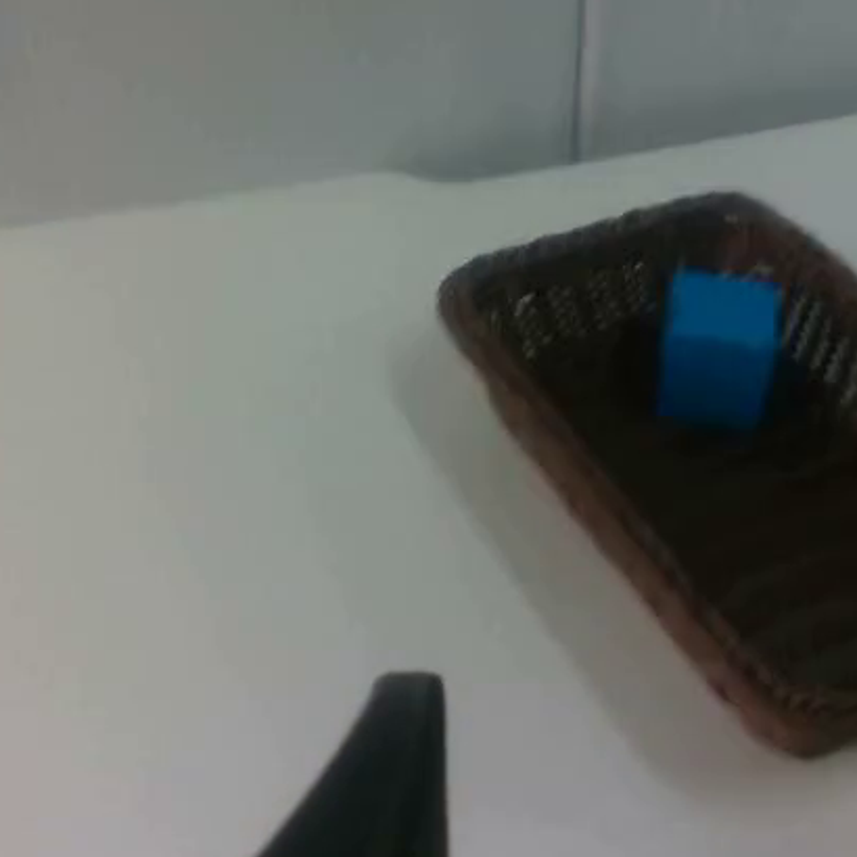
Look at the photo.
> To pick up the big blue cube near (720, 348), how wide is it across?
about 2.1 inches
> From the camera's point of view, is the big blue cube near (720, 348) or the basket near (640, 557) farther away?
the big blue cube
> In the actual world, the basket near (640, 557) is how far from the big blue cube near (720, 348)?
about 5.0 inches
